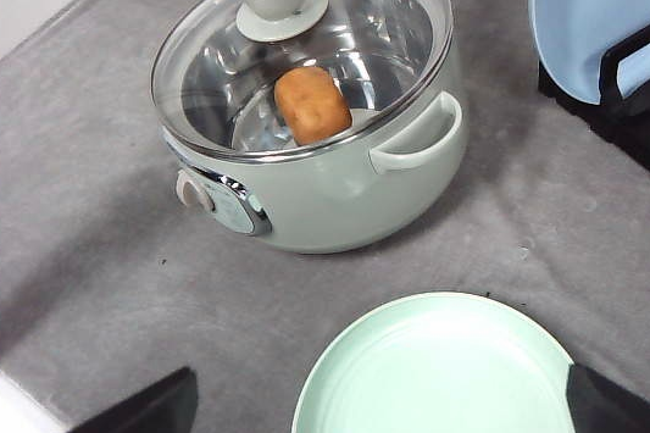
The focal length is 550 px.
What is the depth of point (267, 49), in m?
0.49
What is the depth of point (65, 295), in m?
0.52
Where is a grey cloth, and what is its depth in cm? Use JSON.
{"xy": [118, 288], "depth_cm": 50.7}
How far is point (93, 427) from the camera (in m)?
0.10
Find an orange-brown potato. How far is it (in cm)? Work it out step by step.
Position in the image: (311, 103)
Edges: (284, 116), (336, 90)
Span in pixels = sqrt((336 - 284)^2 + (116 - 90)^2) = 58 px
Real span: about 4.8 cm
Distance from the camera = focal length * real span / span in pixels = 550 * 4.8 / 58 = 45.5 cm
